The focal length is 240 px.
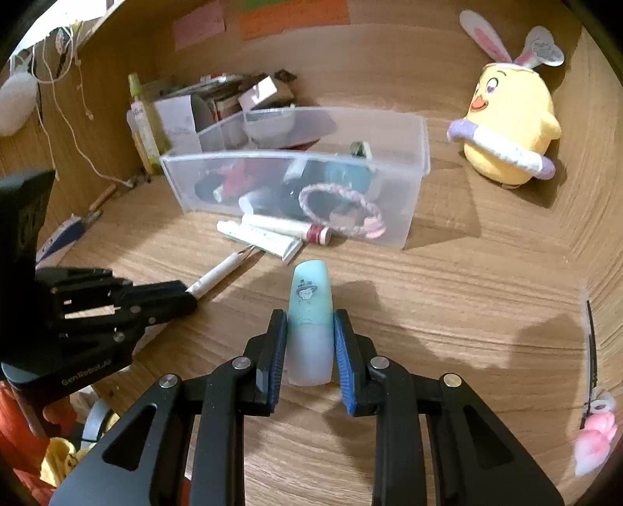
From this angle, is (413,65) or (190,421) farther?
(413,65)

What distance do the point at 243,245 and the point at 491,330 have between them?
0.210 metres

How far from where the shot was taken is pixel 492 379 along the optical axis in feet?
0.329

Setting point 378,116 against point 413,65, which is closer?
point 378,116

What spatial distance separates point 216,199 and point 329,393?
0.671 ft

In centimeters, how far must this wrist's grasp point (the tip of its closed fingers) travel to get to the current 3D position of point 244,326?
5.0

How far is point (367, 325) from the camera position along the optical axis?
143mm

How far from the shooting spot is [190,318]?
161 mm

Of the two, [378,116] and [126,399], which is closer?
[126,399]

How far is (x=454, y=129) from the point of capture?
228 millimetres

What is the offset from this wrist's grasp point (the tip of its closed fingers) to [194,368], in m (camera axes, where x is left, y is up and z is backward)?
(0.075, -0.036, -0.003)

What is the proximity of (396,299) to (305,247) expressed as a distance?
3.34 inches

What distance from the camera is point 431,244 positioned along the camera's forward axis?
18.3 cm

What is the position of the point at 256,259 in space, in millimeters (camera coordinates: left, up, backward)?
(42, -1, -196)

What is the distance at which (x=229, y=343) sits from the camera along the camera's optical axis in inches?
5.69

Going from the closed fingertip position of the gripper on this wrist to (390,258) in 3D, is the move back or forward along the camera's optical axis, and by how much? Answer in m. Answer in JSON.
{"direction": "forward", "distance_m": 0.050}

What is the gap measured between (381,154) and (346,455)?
306 millimetres

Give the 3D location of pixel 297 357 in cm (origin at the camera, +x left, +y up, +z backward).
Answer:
(0.4, -4.6, -10.6)

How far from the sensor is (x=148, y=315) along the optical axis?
0.123 m

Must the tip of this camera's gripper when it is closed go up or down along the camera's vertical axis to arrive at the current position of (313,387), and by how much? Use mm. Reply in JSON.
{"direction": "down", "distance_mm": 35}

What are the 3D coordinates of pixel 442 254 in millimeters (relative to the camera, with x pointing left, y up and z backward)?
(-110, 3, -174)

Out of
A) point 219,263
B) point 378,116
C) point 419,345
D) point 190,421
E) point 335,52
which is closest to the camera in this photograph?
point 190,421

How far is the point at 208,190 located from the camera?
0.223 m

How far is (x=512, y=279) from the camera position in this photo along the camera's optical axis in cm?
14.5

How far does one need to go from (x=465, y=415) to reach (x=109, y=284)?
0.685 ft

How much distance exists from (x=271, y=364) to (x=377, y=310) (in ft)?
0.305

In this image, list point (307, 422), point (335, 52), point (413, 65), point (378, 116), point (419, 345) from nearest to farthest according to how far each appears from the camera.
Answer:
point (307, 422) → point (419, 345) → point (378, 116) → point (413, 65) → point (335, 52)
